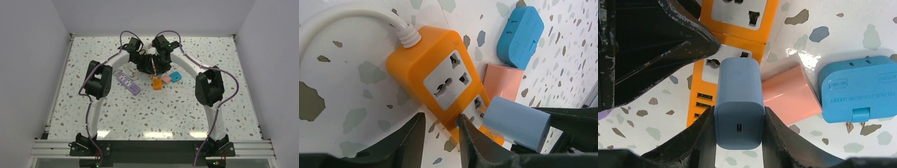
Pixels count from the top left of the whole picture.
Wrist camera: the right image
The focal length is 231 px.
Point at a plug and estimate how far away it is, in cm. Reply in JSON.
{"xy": [739, 101], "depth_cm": 11.9}
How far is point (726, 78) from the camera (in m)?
0.135
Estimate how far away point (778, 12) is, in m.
0.178
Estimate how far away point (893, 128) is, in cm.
22.2
